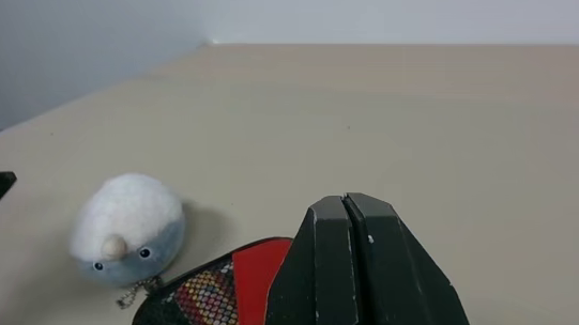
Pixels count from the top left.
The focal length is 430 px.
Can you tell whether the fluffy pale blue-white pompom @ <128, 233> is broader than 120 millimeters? nope
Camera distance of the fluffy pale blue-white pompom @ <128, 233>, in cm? 26.2 centimeters
